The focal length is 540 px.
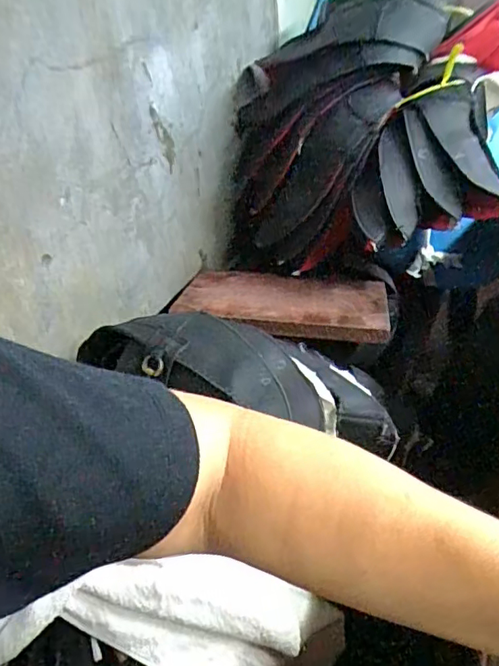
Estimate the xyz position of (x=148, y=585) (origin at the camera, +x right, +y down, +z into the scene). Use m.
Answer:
(-0.078, 0.196, 0.411)

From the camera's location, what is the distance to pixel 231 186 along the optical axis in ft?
2.780

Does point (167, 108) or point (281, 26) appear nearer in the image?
point (167, 108)

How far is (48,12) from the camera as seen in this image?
0.526 m

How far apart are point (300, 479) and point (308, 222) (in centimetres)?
56.4

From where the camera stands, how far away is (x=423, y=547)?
229mm

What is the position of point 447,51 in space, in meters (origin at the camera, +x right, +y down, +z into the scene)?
(0.267, -0.376, 0.737)

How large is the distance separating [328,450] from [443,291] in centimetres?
70.8

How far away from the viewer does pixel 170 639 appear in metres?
0.418

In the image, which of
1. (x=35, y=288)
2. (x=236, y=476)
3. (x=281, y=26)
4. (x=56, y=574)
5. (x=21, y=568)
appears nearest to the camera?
(x=21, y=568)

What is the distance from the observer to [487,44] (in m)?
0.769

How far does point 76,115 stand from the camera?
0.593 m

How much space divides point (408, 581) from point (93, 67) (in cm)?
59.5

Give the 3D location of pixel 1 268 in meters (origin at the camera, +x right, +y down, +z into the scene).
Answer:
(-0.240, -0.061, 0.544)

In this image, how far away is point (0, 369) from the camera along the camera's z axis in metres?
0.195

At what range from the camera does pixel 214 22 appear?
0.734m

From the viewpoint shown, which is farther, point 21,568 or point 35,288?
point 35,288

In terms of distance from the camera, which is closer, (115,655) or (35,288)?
(115,655)

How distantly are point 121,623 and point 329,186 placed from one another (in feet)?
1.867

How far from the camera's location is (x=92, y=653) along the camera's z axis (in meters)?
0.429

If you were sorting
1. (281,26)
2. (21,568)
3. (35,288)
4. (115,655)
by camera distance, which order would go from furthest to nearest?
(281,26)
(35,288)
(115,655)
(21,568)

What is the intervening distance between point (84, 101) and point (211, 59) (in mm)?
240

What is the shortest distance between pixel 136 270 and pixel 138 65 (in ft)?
0.767
